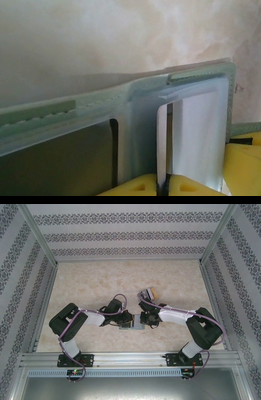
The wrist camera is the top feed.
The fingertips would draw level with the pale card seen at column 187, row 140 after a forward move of 28 mm.
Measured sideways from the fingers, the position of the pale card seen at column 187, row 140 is 12 mm to the right.
